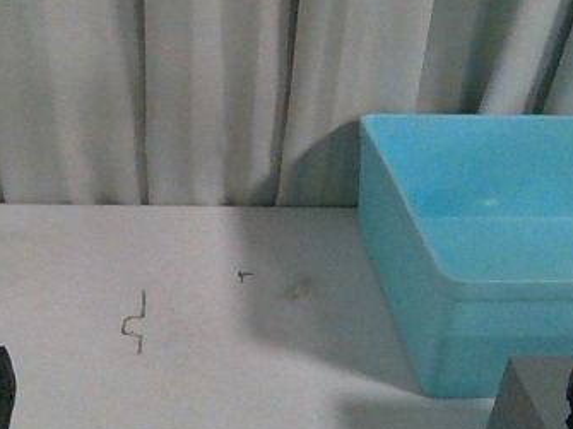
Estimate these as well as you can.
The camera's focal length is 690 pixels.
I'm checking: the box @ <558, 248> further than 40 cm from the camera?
yep
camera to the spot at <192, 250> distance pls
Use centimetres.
Depth: 58 cm.
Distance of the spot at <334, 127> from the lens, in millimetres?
Somewhere near 601 mm.
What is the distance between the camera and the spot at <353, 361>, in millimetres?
483 mm or so.
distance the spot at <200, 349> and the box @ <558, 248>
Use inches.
Best guess: 13 in.
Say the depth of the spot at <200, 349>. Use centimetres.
48 cm, roughly.
